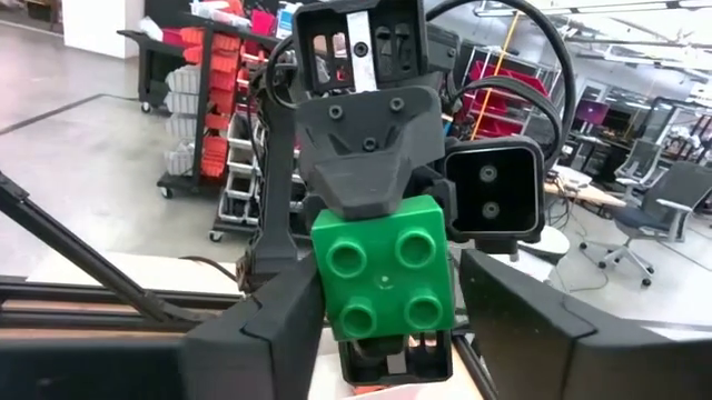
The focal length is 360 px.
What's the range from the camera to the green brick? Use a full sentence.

The green brick is at a depth of 3.5 inches.

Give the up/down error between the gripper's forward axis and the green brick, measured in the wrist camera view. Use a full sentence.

The up/down move of the end effector in its own frame that lines it up with the green brick is 0.5 inches up.

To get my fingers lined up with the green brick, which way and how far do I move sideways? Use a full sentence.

Lining my fingers up with the green brick takes a sideways move of 0.2 inches to the left.

